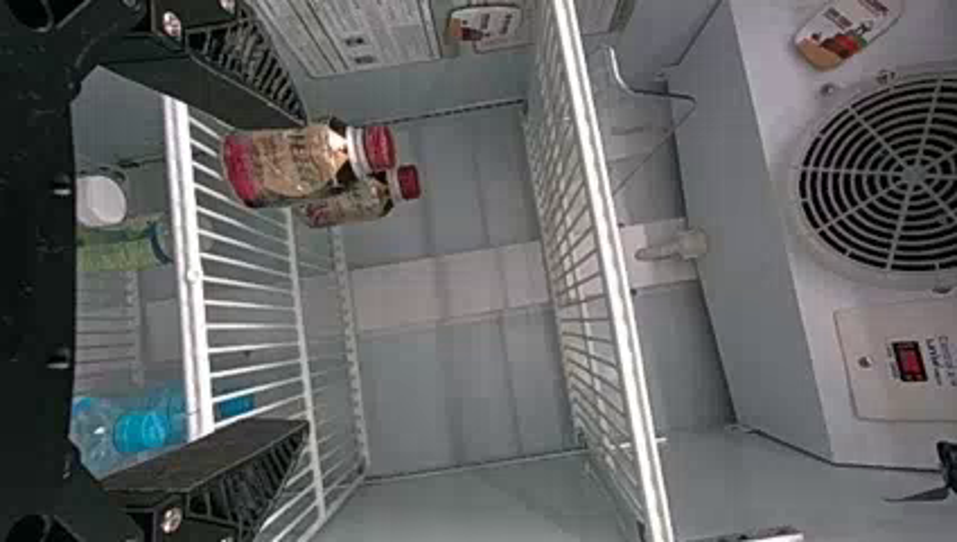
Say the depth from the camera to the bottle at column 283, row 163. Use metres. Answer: That's 0.382 metres.
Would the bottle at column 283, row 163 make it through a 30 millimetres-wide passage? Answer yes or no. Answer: no
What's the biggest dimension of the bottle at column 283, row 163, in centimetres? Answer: It comes to about 13.2 centimetres.
